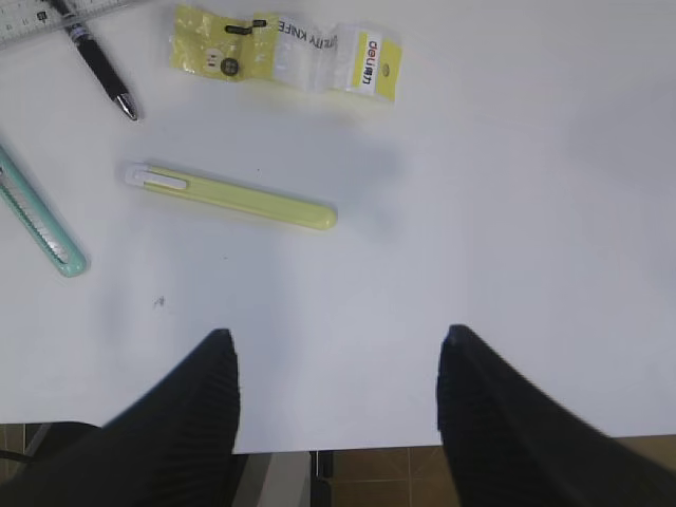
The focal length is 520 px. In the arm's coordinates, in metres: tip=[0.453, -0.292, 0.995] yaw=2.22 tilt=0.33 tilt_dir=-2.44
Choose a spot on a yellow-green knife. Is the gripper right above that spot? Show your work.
Yellow-green knife: pixel (282, 208)
Where the gripper would land: (334, 240)
Gap right in the picture ~ -0.031 m
Gap up in the picture ~ 0.021 m
Picture right, in the arm's axes = (cos(yaw), sin(yaw)) = (cos(2.22), sin(2.22)) = (-0.605, 0.797)
Picture up, in the arm's axes = (-sin(yaw), cos(yaw)) = (-0.797, -0.605)
Move = gap right * picture right + gap up * picture up = -0.031 * (-0.605, 0.797) + 0.021 * (-0.797, -0.605) = (0.002, -0.037) m
New position = tip + move = (0.453, -0.292) + (0.002, -0.037) = (0.455, -0.329) m
Length of the move = sqrt(0.002**2 + (-0.037)**2) = 0.037 m
Lined up (within 0.02 m)? 0.037 >= 0.02, so no
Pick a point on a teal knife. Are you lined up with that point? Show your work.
Teal knife: pixel (17, 192)
Where the gripper would land: (334, 240)
Gap right in the picture ~ -0.191 m
Gap up in the picture ~ 0.031 m
Picture right, in the arm's axes = (cos(yaw), sin(yaw)) = (cos(2.22), sin(2.22)) = (-0.605, 0.797)
Picture up, in the arm's axes = (-sin(yaw), cos(yaw)) = (-0.797, -0.605)
Move = gap right * picture right + gap up * picture up = -0.191 * (-0.605, 0.797) + 0.031 * (-0.797, -0.605) = (0.091, -0.171) m
New position = tip + move = (0.453, -0.292) + (0.091, -0.171) = (0.544, -0.463) m
Length of the move = sqrt(0.091**2 + (-0.171)**2) = 0.194 m
Lined up (within 0.02 m)? 0.194 >= 0.02, so no
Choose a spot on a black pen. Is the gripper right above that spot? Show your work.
Black pen: pixel (88, 47)
Where the gripper would land: (334, 240)
Gap right in the picture ~ -0.148 m
Gap up in the picture ~ 0.118 m
Picture right, in the arm's axes = (cos(yaw), sin(yaw)) = (cos(2.22), sin(2.22)) = (-0.605, 0.797)
Picture up, in the arm's axes = (-sin(yaw), cos(yaw)) = (-0.797, -0.605)
Move = gap right * picture right + gap up * picture up = -0.148 * (-0.605, 0.797) + 0.118 * (-0.797, -0.605) = (-0.005, -0.189) m
New position = tip + move = (0.453, -0.292) + (-0.005, -0.189) = (0.448, -0.481) m
Length of the move = sqrt((-0.005)**2 + (-0.189)**2) = 0.189 m
Lined up (within 0.02 m)? 0.189 >= 0.02, so no
